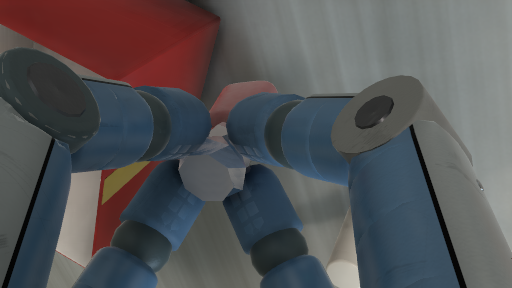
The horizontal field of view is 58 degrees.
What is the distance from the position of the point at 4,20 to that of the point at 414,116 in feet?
0.598

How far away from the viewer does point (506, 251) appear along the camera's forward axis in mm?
63

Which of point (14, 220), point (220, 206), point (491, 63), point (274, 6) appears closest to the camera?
point (14, 220)

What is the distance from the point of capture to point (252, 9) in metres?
0.253

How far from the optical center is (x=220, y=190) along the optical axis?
0.145 meters

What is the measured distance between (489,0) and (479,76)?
1.42 inches

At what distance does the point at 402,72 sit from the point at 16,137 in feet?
0.671

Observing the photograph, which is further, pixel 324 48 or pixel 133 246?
pixel 324 48

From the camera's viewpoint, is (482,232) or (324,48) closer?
(482,232)

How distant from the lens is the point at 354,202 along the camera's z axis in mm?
80

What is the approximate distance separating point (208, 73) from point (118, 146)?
0.188m

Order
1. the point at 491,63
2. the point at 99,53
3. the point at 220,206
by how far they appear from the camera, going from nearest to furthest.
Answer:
1. the point at 99,53
2. the point at 491,63
3. the point at 220,206

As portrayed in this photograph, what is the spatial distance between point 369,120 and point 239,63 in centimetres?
19.1

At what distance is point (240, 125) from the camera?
136 millimetres

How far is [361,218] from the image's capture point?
0.246 feet

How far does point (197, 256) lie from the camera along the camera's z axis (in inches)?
14.74

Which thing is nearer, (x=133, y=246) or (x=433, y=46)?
(x=133, y=246)

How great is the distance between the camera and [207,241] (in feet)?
1.183

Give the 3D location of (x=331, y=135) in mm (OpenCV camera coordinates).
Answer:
(16, -2, 96)

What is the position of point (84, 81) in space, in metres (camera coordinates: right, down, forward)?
(-0.036, -0.013, 0.098)

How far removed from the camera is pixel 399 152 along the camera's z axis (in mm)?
78

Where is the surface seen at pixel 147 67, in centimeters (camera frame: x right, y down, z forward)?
(-4.8, -3.4, 20.7)

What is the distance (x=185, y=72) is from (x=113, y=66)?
0.062 metres
